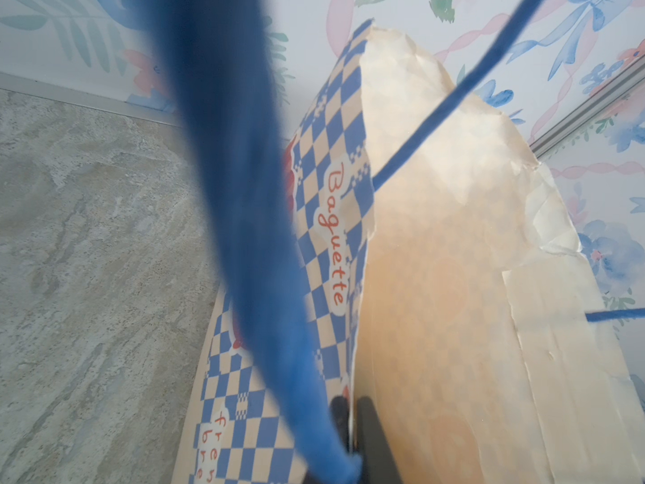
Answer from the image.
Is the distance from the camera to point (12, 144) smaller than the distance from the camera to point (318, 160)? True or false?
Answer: False
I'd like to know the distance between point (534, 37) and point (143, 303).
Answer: 66.8 centimeters
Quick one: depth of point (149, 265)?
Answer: 33.6 centimeters
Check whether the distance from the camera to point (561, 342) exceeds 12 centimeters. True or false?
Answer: True
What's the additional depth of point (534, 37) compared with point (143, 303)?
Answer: 14.7 centimeters
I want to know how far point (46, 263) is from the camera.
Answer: 29.9 centimeters
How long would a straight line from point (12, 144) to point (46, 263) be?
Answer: 12.8 centimeters
